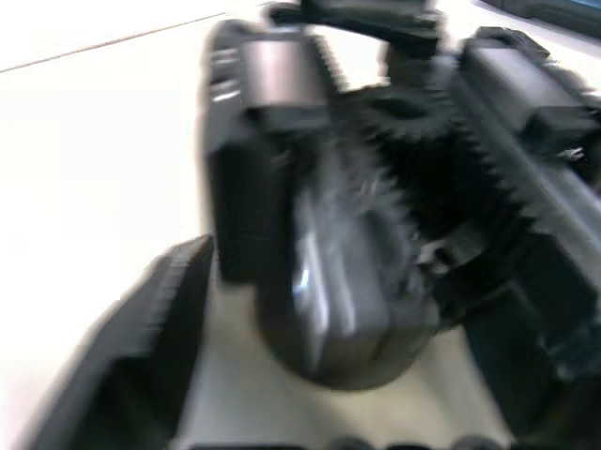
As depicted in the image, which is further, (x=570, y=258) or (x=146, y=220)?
(x=146, y=220)

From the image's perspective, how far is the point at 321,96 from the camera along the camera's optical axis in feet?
0.219

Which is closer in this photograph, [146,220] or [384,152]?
[384,152]

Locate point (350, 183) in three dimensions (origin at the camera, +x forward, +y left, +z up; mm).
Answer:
(61, -8, 7)

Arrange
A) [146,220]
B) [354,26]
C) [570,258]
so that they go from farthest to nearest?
[146,220], [354,26], [570,258]

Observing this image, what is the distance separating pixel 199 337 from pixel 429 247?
0.051 metres

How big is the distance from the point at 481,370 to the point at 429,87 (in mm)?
62

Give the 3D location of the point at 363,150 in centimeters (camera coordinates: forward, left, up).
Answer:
(6.6, -1.1, 1.3)

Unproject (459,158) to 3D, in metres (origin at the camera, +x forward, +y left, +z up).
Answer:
(0.073, -0.032, 0.013)

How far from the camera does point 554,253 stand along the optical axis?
57mm

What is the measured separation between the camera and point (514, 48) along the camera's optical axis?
0.078 meters

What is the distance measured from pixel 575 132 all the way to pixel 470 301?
0.118ft

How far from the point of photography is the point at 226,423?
8.3cm

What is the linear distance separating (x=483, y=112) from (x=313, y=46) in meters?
0.036

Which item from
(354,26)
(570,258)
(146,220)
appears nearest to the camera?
(570,258)

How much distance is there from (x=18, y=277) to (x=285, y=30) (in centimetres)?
9.9

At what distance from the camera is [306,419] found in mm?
85

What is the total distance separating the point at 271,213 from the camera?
0.208 ft

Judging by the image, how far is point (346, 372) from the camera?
6.6 cm

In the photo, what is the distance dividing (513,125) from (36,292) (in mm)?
123

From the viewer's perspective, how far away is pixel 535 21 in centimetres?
30.4

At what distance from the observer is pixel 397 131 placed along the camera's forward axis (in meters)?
0.070

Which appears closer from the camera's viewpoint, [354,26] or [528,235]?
[528,235]
